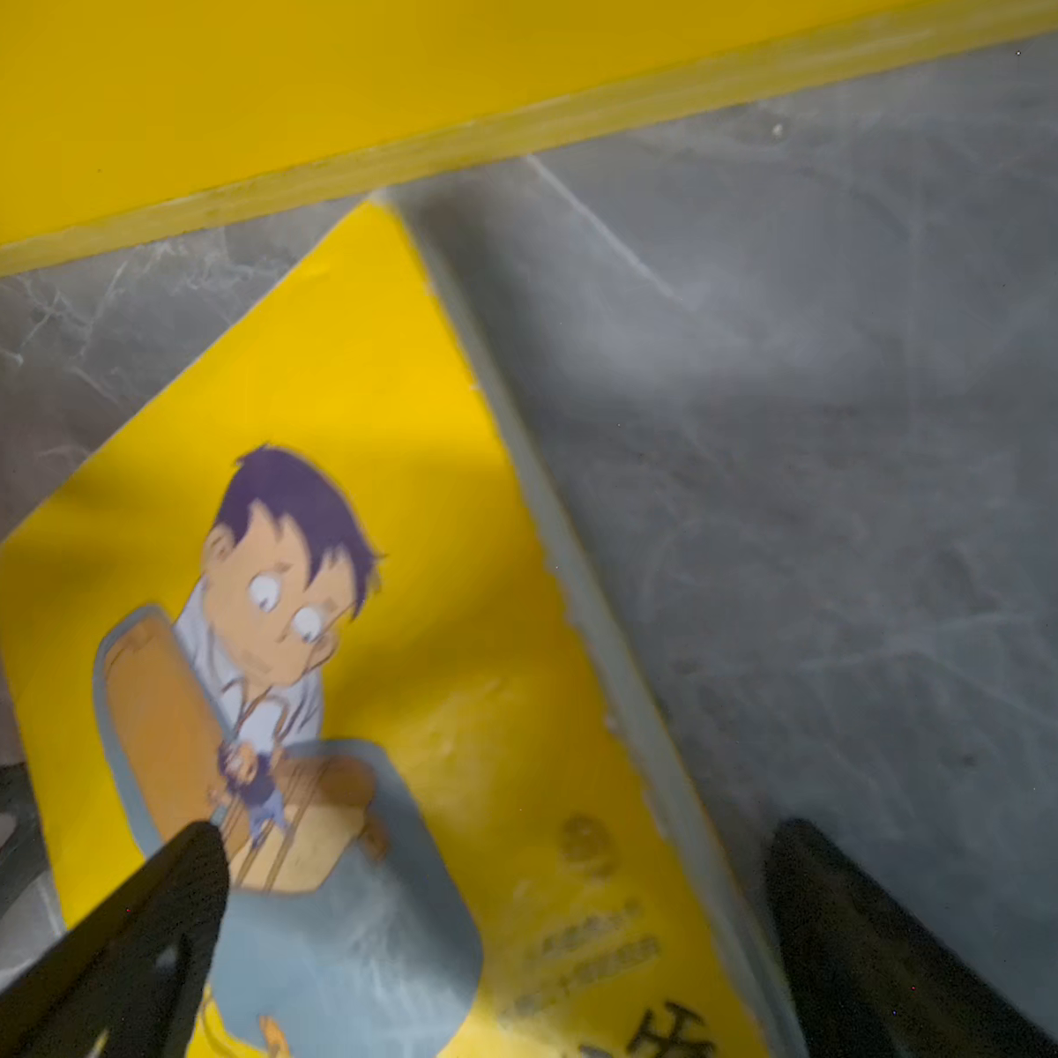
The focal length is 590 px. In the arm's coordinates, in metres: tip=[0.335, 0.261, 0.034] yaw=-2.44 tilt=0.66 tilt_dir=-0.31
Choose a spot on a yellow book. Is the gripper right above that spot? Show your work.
Yellow book: pixel (316, 651)
Where the gripper would land: (487, 852)
Error right in the image ≈ -0.034 m
Error up in the image ≈ 0.028 m
Image right, in the arm's axes = (cos(yaw), sin(yaw)) = (cos(-2.44), sin(-2.44)) = (-0.764, -0.645)
Image up, in the arm's axes = (-sin(yaw), cos(yaw)) = (0.645, -0.764)
Move = error right × image right + error up × image up = -0.034 × (-0.764, -0.645) + 0.028 × (0.645, -0.764) = (0.044, 0.001) m
Goal = tip + move = (0.335, 0.261) + (0.044, 0.001) = (0.379, 0.262) m
Length of the move = √(0.044² + 0.001²) = 0.044 m
Lined up (within 0.02 m)? 0.044 ≥ 0.02, so no
